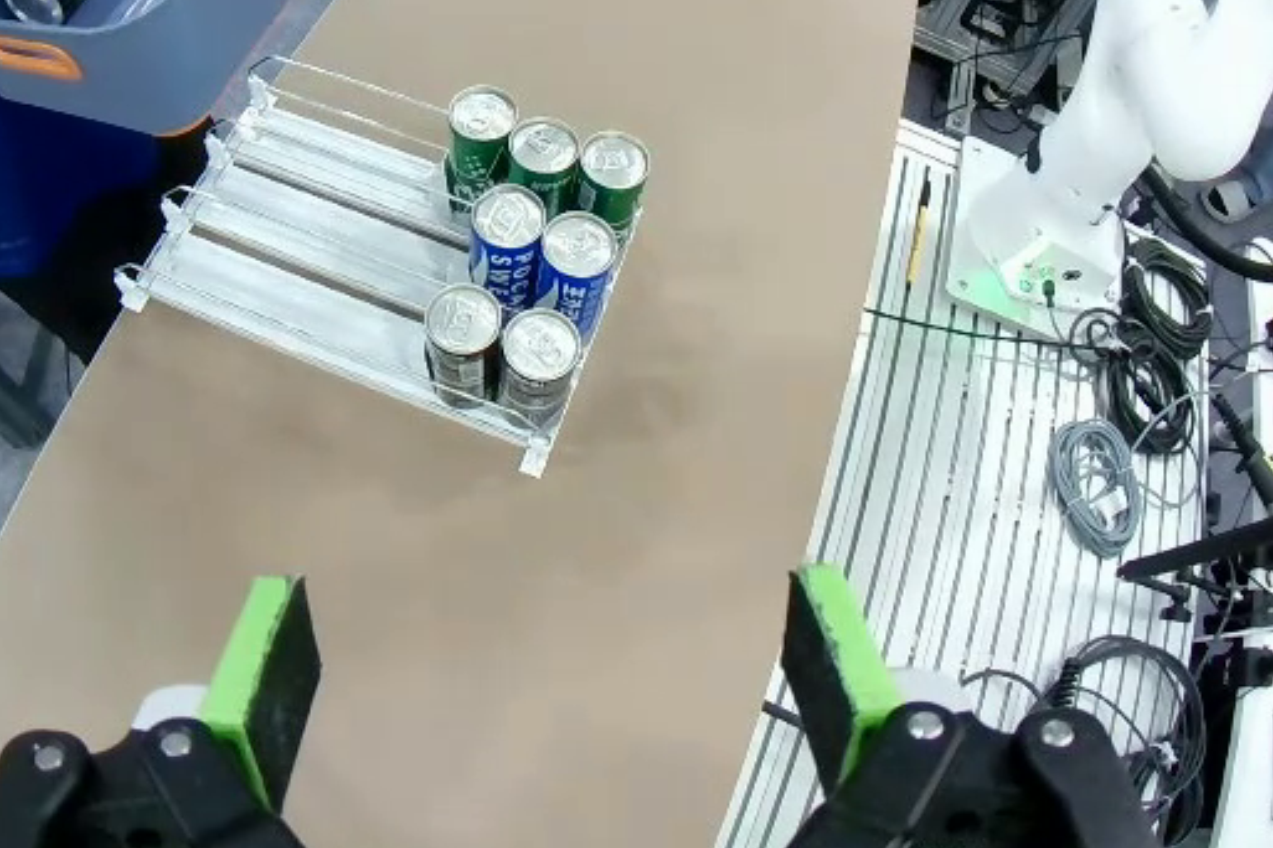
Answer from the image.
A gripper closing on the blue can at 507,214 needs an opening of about 0.045 meters.
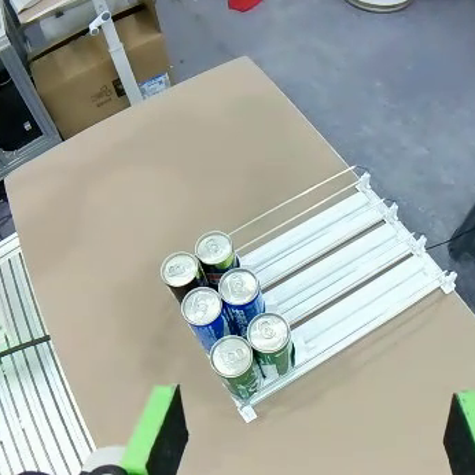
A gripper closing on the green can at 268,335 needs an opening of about 0.048 meters.
